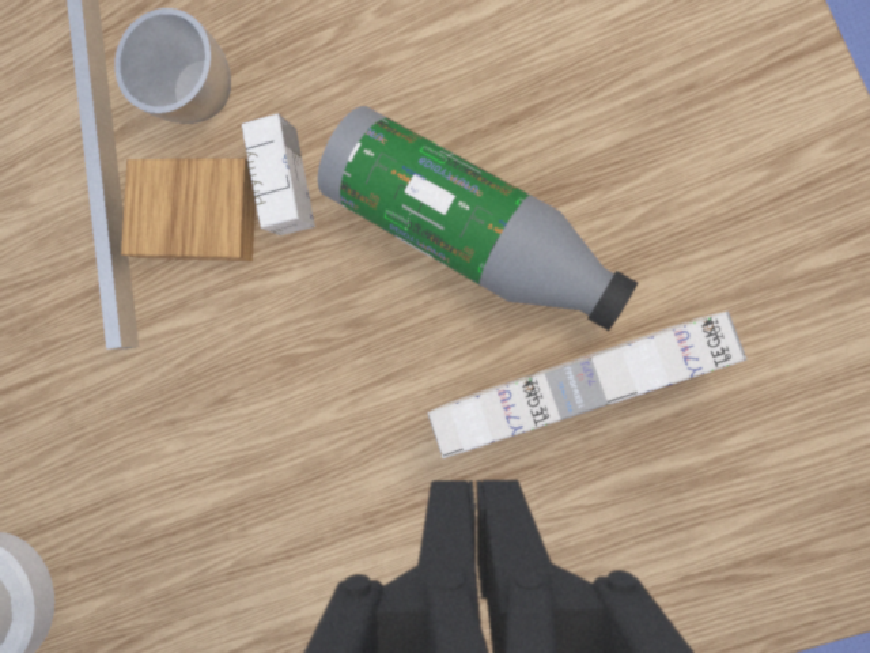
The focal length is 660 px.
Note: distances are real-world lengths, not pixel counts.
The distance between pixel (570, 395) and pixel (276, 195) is 20.5 cm.
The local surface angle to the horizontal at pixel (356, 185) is 34°.
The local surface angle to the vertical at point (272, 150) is 90°.
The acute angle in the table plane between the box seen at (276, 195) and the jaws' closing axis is 80°.
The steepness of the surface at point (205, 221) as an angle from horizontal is 0°.
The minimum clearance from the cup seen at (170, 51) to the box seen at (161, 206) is 2.1 cm.
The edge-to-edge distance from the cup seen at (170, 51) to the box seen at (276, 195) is 2.4 cm.
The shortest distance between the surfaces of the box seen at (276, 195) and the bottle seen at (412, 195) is 1.8 cm.
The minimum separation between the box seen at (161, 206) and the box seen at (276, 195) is 0.6 cm.
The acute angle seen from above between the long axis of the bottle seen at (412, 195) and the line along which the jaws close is 32°.
